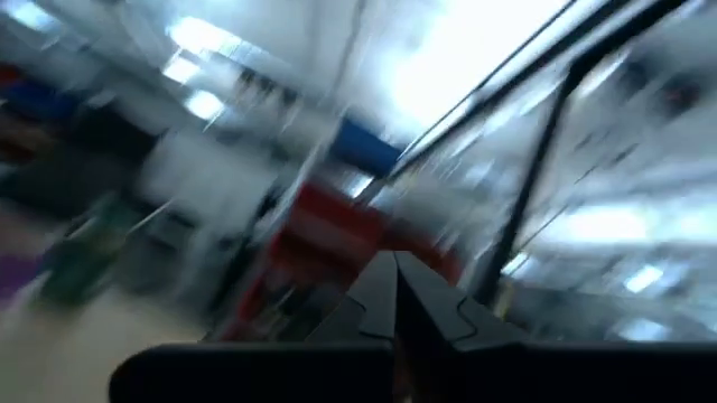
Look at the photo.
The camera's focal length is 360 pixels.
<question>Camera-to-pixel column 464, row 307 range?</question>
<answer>7 cm</answer>
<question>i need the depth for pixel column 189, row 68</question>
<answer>349 cm</answer>
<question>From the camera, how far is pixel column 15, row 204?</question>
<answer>224 cm</answer>
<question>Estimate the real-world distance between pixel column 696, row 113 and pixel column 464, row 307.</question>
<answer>279 cm</answer>
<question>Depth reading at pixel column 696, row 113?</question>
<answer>205 cm</answer>
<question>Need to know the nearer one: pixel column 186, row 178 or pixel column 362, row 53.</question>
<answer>pixel column 362, row 53</answer>
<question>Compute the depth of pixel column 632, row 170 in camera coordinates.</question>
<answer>257 cm</answer>
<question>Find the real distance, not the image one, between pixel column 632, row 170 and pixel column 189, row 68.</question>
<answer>387 cm</answer>
